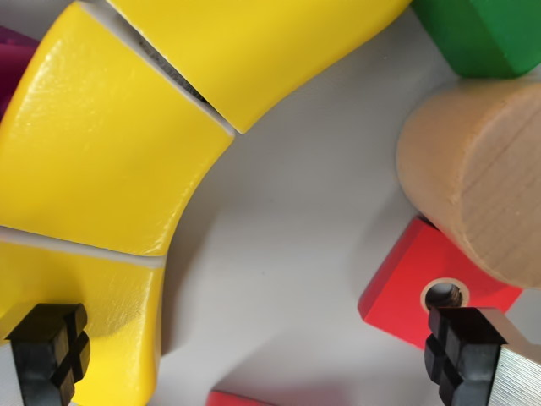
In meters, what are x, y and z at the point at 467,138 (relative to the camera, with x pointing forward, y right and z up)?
(0.082, 0.036, 0.013)

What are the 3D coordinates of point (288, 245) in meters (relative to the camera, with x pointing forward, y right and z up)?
(0.131, 0.003, -0.013)

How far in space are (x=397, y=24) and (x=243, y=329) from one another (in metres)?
0.101

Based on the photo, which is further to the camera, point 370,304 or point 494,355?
point 370,304

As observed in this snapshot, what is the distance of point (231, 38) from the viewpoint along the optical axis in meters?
0.086

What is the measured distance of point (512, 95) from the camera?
0.079 metres

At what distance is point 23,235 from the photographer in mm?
96

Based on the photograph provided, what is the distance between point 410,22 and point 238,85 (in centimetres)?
5.4

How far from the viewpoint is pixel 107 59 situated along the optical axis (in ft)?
0.277

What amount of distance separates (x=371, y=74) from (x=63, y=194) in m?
0.083

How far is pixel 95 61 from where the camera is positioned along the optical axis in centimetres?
8.4

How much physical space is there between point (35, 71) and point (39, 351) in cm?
5.5

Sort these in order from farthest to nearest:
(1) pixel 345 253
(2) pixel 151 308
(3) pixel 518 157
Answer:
(1) pixel 345 253 > (2) pixel 151 308 > (3) pixel 518 157

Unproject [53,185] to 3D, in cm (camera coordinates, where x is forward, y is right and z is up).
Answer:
(9.2, -4.8, 0.4)

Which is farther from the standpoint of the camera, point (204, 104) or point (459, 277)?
point (459, 277)

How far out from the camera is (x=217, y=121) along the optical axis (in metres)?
0.095

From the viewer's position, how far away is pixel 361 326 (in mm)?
139

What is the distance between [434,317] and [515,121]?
5.5 centimetres

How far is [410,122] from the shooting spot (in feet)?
0.384

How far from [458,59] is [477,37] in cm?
1.7

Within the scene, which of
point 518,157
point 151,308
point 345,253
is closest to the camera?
point 518,157

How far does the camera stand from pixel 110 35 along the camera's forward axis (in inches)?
3.26
